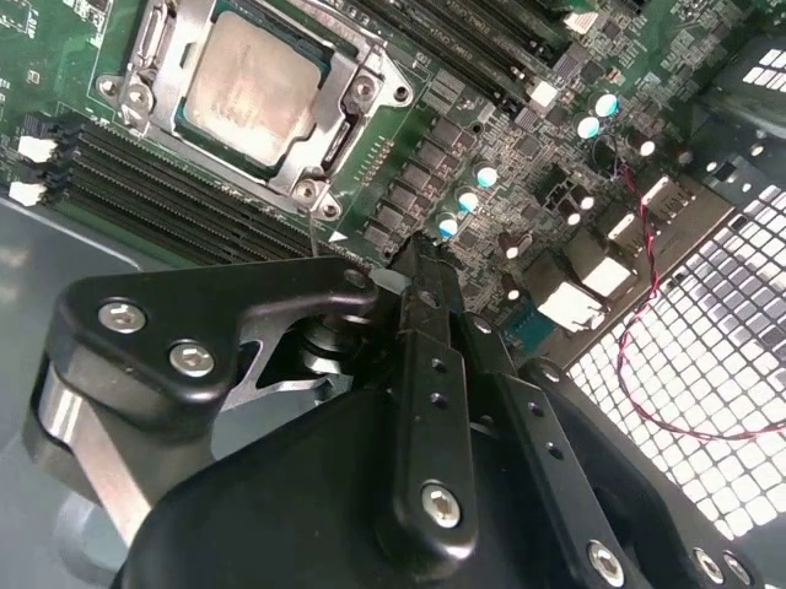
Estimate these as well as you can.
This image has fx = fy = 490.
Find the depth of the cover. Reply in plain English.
Approximately 180 mm.
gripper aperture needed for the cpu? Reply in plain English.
My estimate is 43 mm.
